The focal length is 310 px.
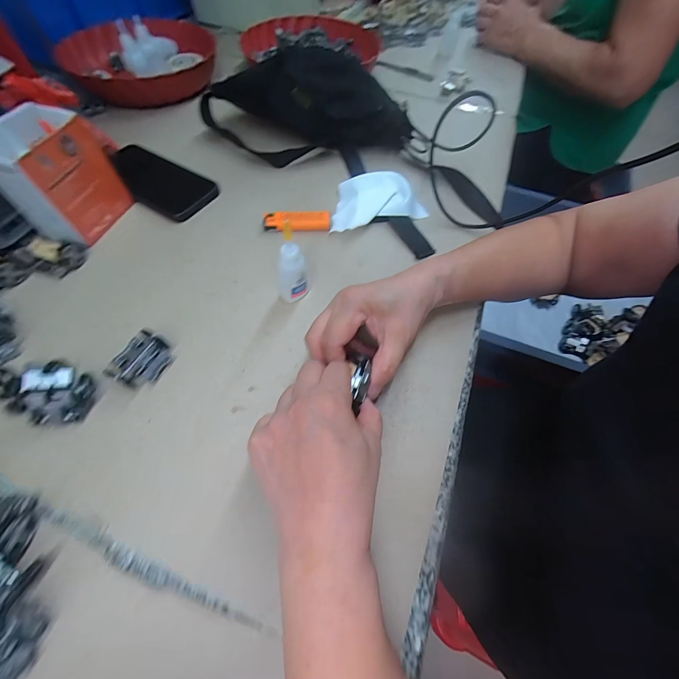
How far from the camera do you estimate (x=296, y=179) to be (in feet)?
1.445

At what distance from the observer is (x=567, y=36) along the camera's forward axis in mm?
567

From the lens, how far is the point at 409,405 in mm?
269

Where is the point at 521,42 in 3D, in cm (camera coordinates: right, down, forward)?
(38.6, -63.1, 65.3)

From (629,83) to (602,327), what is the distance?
1.352 ft

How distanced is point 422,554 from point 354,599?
0.089m

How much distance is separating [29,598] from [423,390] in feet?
1.009

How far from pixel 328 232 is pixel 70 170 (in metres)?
0.270

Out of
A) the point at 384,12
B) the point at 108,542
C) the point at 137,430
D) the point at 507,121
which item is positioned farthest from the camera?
the point at 384,12

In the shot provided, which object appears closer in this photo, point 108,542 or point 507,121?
point 108,542

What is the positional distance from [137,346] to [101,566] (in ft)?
0.541

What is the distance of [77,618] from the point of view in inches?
7.63

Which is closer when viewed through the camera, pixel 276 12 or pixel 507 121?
pixel 507 121

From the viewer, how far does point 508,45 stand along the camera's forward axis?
0.652 metres

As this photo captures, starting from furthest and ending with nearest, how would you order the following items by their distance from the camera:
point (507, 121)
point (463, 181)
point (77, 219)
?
1. point (507, 121)
2. point (463, 181)
3. point (77, 219)

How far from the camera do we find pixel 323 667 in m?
0.137

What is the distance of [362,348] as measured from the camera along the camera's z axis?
28.5 cm

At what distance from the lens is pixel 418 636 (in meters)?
0.196

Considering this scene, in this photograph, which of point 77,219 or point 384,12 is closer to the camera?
point 77,219

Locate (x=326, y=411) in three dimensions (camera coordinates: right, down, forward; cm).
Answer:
(-0.8, 4.2, 17.9)

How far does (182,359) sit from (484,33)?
2.880 ft

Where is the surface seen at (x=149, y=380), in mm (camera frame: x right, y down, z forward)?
(-165, 36, 268)

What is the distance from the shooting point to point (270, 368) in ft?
0.926
